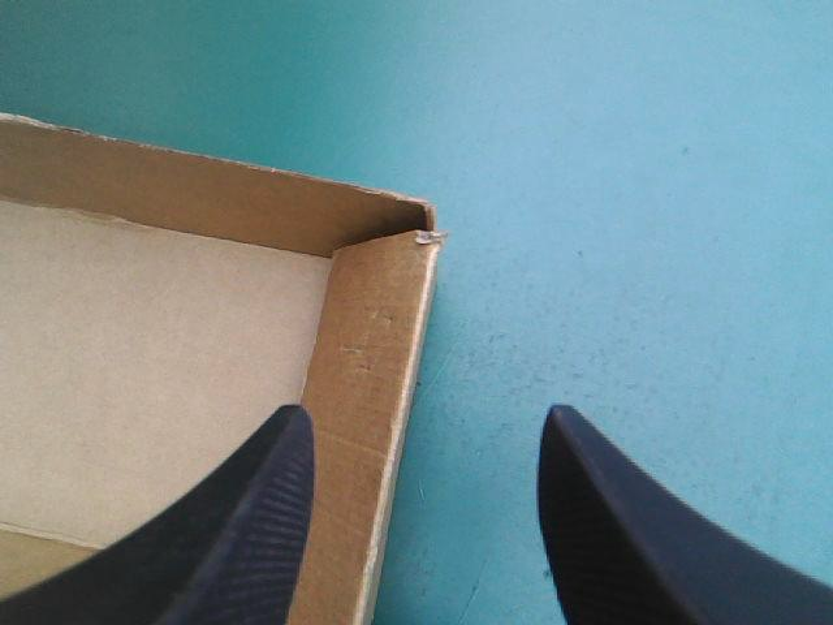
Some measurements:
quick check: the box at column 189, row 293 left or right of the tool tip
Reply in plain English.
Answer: The box at column 189, row 293? left.
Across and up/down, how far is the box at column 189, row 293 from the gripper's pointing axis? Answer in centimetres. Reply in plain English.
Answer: Go 13.0 centimeters left and 6.2 centimeters down.
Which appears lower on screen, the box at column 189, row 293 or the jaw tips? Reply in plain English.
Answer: The jaw tips are lower in the photo.
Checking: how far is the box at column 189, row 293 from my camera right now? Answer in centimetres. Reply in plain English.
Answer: Estimated at 36.5 centimeters.
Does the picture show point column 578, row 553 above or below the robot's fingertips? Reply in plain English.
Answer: Point column 578, row 553 appears below the robot's fingertips in the picture.
